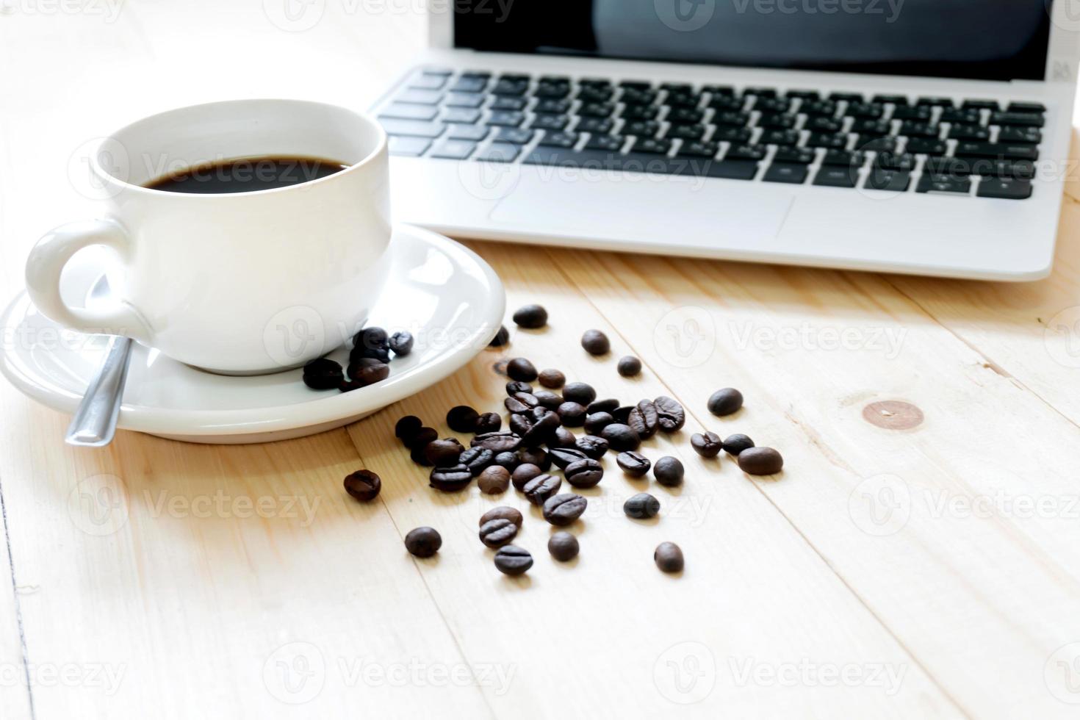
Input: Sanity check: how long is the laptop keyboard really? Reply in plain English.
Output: My estimate is 25.4 cm.
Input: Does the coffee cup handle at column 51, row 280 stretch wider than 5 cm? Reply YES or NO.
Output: NO
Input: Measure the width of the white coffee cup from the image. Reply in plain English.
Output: Just about 7.9 cm.
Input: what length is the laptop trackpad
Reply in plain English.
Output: Around 10.1 cm, longest side.
